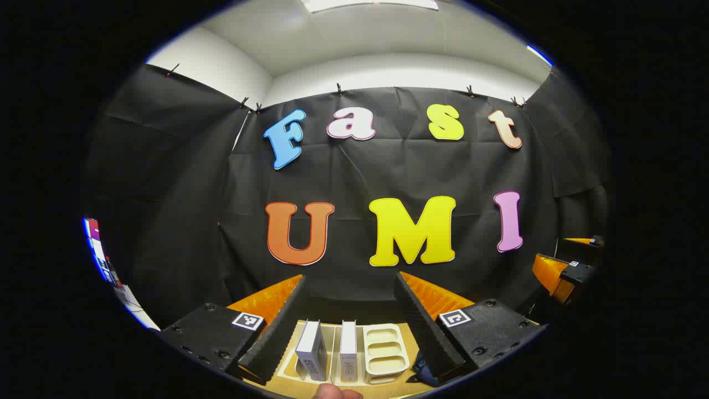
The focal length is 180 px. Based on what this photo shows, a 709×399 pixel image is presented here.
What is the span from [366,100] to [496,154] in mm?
732

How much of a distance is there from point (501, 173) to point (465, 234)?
1.239ft

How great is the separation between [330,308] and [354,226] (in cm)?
38.6

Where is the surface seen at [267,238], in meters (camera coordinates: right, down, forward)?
(-0.360, 0.171, 0.653)

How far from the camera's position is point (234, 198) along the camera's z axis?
2.256 ft

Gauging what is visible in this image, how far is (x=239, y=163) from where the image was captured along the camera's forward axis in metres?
0.739

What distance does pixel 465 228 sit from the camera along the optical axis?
57.2 centimetres

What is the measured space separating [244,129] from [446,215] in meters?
1.155

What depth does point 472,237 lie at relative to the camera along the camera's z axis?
55.9cm

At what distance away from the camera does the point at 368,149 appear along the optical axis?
2.310 feet

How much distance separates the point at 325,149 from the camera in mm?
731

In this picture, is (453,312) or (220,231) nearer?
(453,312)

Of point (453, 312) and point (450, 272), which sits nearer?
point (453, 312)

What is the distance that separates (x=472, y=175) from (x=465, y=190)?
9.1 centimetres

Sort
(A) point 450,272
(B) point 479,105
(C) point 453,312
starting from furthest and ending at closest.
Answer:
(B) point 479,105 > (A) point 450,272 > (C) point 453,312

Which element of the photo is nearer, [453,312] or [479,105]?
[453,312]

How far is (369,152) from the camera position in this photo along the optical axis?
70.0cm

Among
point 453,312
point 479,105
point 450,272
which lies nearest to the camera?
point 453,312

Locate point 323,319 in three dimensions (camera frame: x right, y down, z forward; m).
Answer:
(-0.125, 0.546, 0.559)

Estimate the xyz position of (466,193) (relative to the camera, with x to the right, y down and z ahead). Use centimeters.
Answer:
(45.3, -3.9, 60.1)

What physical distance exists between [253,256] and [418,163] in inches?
32.48

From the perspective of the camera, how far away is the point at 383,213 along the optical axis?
62.4 cm

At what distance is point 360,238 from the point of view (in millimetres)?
616
